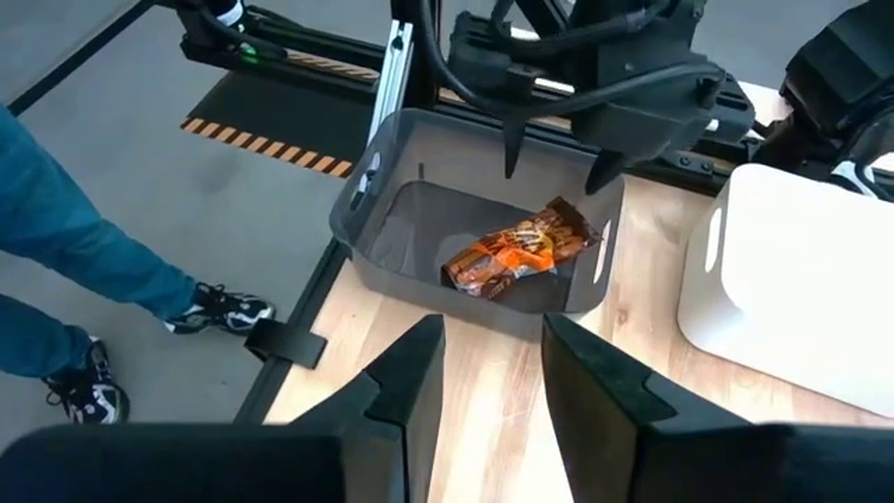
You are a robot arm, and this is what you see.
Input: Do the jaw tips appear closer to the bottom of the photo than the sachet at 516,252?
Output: Yes
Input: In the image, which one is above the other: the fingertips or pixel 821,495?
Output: The fingertips
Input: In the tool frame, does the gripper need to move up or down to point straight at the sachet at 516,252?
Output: Down
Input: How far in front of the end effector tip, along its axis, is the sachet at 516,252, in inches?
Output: 8.9in
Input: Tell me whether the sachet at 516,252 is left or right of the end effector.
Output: Right
